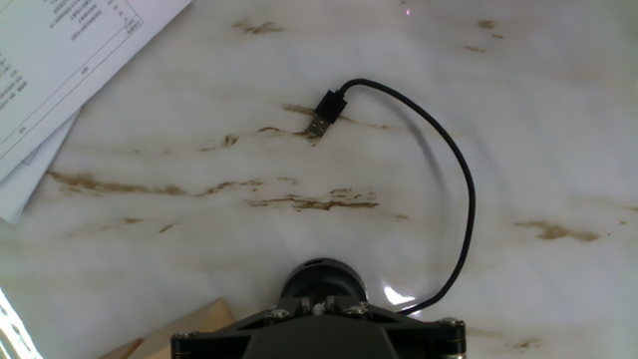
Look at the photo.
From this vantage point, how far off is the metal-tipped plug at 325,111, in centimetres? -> about 29.5 centimetres
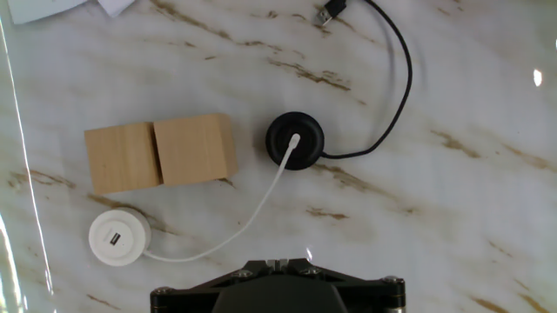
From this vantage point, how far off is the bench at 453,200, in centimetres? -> about 40.8 centimetres
